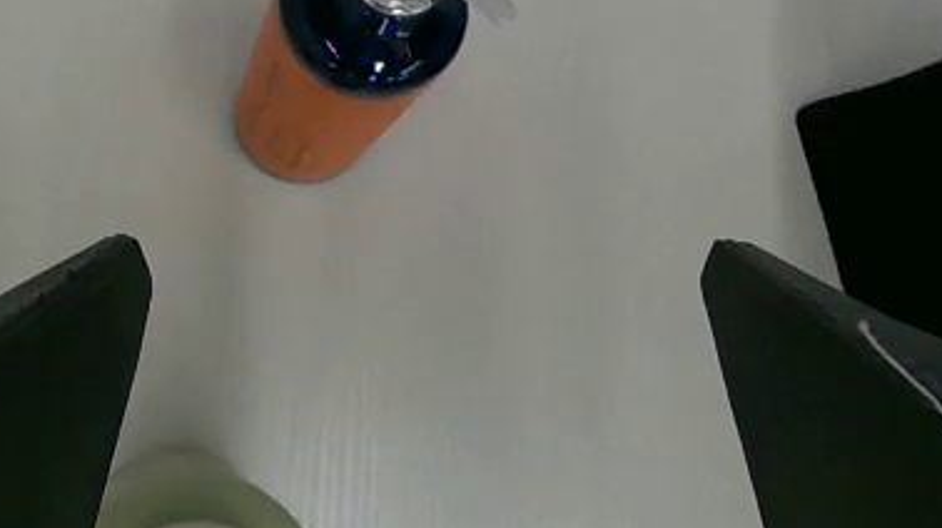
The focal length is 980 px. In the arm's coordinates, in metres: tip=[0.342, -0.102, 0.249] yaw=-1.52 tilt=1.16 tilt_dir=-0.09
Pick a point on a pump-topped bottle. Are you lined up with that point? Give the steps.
Pump-topped bottle: pixel (365, 23)
Going straight down, the gripper lands at: (244, 358)
Error right in the image ≈ 0.010 m
Error up in the image ≈ 0.081 m
Image right, in the arm's axes = (cos(yaw), sin(yaw)) = (cos(-1.52), sin(-1.52)) = (0.051, -0.999)
Image up, in the arm's axes = (-sin(yaw), cos(yaw)) = (0.999, 0.051)
Move = error right · image right + error up · image up = 0.010 · (0.051, -0.999) + 0.081 · (0.999, 0.051) = (0.081, -0.006) m
New position = tip + move = (0.342, -0.102) + (0.081, -0.006) = (0.423, -0.108) m
Distance to move = √(0.081² + (-0.006)²) = 0.081 m
Lined up (within 0.02 m)? 0.081 ≥ 0.02, so no
